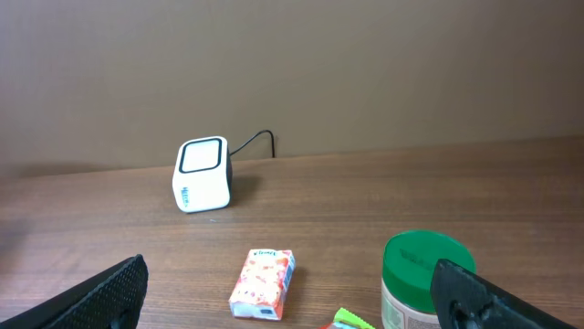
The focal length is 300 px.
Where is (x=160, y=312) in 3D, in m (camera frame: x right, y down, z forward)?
(-0.141, 0.162, 0.321)

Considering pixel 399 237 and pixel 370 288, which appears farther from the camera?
pixel 370 288

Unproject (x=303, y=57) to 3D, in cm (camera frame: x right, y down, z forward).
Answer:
(2.7, -19.9, 55.0)

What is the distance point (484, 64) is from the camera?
0.516m

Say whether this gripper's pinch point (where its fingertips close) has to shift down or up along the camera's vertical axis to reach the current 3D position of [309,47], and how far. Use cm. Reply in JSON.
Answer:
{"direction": "up", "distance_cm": 24.8}

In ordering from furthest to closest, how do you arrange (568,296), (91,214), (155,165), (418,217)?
1. (155,165)
2. (91,214)
3. (418,217)
4. (568,296)

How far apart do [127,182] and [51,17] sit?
0.351m

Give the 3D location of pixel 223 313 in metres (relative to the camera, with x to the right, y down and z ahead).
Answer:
(-0.069, 0.156, 0.309)

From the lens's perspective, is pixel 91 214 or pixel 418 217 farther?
pixel 91 214

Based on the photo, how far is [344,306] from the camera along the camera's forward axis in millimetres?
296

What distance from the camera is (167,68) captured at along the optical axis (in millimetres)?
593

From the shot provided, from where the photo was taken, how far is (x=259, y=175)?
1.926 feet

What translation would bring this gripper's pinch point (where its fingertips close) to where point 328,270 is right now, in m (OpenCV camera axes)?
(0.045, 0.088, 0.248)

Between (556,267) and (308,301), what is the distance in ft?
0.845

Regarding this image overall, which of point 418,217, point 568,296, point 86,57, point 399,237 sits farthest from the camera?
point 86,57

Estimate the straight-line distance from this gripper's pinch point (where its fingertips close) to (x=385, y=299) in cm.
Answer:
17.0

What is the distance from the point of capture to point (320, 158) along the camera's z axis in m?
0.618

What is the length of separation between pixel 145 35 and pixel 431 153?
0.596 meters

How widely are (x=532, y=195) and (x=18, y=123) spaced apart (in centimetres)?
104.1

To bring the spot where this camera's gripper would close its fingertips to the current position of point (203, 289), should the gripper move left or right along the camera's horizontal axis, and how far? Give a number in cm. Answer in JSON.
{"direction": "left", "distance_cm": 10.0}

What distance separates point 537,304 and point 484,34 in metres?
0.427

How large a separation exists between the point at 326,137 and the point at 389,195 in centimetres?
20.4

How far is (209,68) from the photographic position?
1.907ft

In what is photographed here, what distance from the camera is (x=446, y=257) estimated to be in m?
0.219

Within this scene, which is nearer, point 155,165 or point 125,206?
point 125,206

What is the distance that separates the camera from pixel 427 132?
58.6 cm

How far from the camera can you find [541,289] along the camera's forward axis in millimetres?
283
